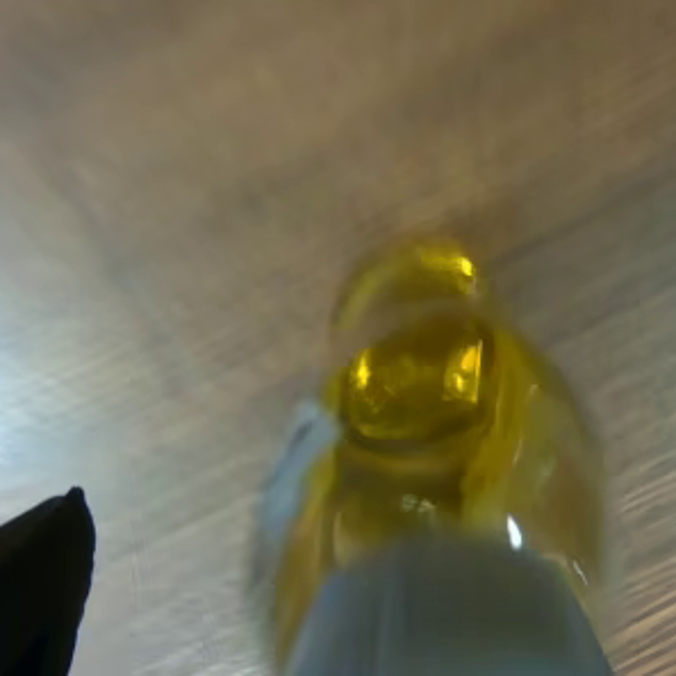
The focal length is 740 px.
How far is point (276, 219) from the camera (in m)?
0.211
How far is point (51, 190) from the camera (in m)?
0.209
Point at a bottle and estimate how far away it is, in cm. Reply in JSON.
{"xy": [429, 547], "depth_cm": 21.8}
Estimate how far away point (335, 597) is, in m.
0.220
